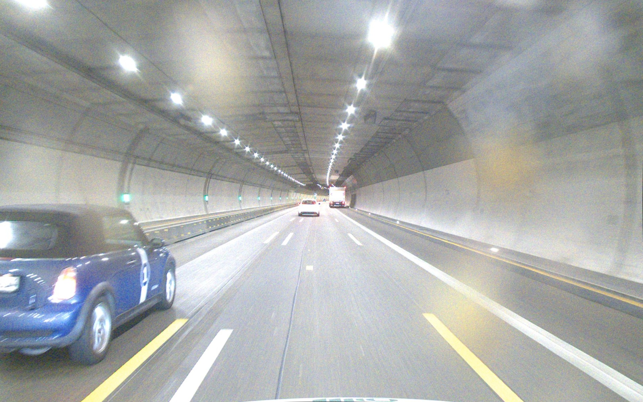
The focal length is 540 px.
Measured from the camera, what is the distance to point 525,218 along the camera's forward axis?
52.1ft

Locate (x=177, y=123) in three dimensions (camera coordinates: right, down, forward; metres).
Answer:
(-7.07, -3.38, 25.67)

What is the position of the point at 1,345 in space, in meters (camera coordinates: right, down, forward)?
(-2.11, 0.91, 3.52)

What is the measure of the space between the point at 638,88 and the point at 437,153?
16.1 m

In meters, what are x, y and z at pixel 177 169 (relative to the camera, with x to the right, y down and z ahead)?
(-10.00, -1.83, 36.16)

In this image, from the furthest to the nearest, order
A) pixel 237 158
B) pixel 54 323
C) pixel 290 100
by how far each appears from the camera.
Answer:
pixel 237 158 → pixel 290 100 → pixel 54 323

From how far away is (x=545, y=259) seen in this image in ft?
43.8

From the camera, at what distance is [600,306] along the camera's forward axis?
7979 millimetres

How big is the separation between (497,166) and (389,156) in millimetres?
21061

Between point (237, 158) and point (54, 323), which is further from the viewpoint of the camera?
point (237, 158)

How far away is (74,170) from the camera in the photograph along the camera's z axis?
21.3 meters

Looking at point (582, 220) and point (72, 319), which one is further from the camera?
point (582, 220)

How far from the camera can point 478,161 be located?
20.2 metres

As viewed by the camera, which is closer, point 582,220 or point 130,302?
point 130,302

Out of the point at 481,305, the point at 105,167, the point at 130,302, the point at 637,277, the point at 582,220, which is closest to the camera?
the point at 130,302

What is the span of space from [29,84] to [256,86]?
7.04 metres

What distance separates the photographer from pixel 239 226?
28.1m

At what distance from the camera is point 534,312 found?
24.7 ft

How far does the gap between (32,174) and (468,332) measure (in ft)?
55.2

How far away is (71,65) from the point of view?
14.8m

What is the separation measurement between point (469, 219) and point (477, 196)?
1.08 meters

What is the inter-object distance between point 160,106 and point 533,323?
1818 cm

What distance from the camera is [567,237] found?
1302 cm
